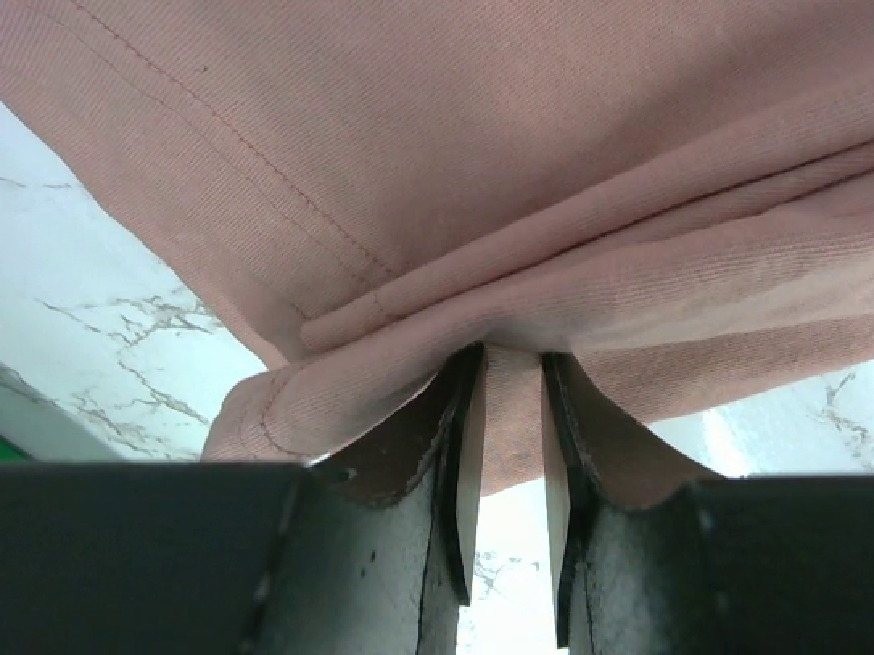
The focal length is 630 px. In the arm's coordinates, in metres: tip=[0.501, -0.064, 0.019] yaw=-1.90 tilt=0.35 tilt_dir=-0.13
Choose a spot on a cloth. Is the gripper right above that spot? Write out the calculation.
Cloth: pixel (686, 135)
Going straight down, the gripper lands at: (510, 350)
Offset right in the image: about 0.035 m
Offset up in the image: about 0.053 m
Image right, in the arm's axes = (cos(yaw), sin(yaw)) = (cos(-1.90), sin(-1.90)) = (-0.323, -0.946)
Image up, in the arm's axes = (-sin(yaw), cos(yaw)) = (0.946, -0.323)
Move = offset right * image right + offset up * image up = 0.035 * (-0.323, -0.946) + 0.053 * (0.946, -0.323) = (0.039, -0.050) m
Target = tip + move = (0.501, -0.064) + (0.039, -0.050) = (0.540, -0.114) m
Distance to move = sqrt(0.039^2 + (-0.050)^2) = 0.063 m
Lined up (within 0.02 m)? 0.063 >= 0.02, so no
